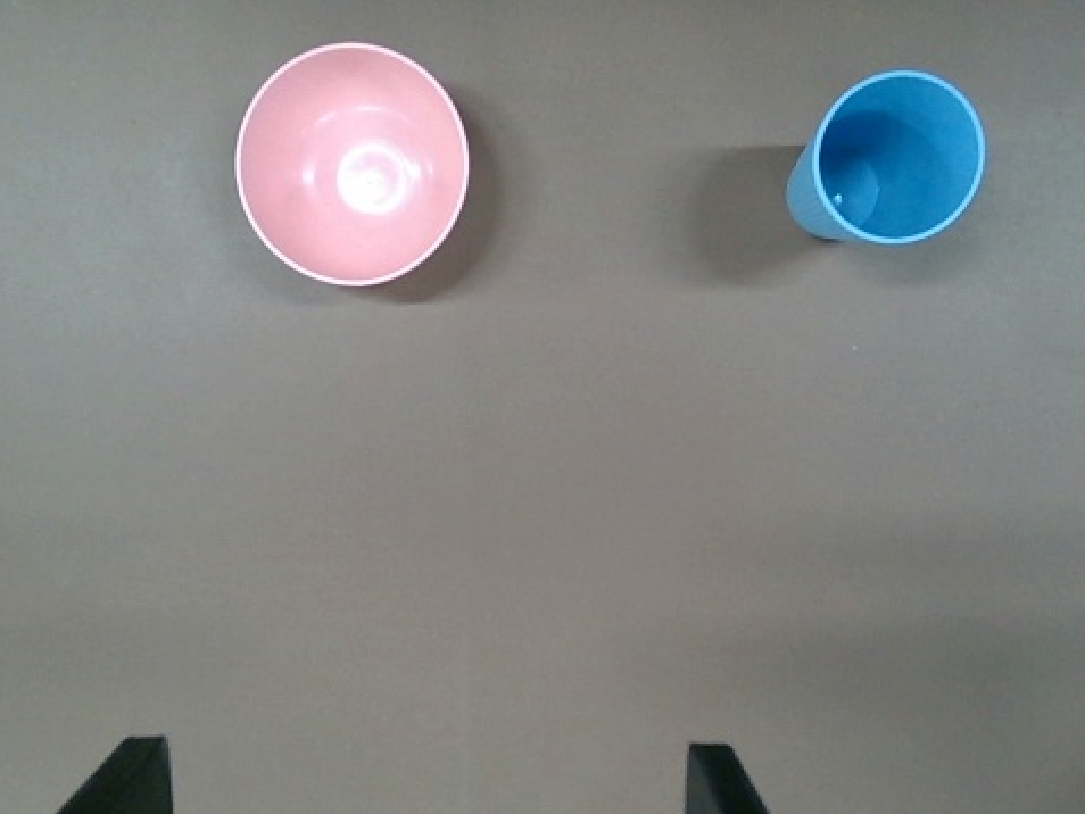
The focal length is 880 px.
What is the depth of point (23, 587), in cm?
60.2
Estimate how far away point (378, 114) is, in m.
0.529
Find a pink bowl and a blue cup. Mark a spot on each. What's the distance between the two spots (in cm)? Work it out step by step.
Pink bowl: at (349, 162), depth ≈ 54.0 cm
Blue cup: at (892, 158), depth ≈ 50.3 cm
Offset across the image ≈ 31.9 cm
Depth offset = 54.0 - 50.3 = 3.7 cm
Distance = √(offset across the image² + depth offset²) = √(31.9² + 3.7²) = 32.1 cm
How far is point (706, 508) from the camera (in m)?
0.561
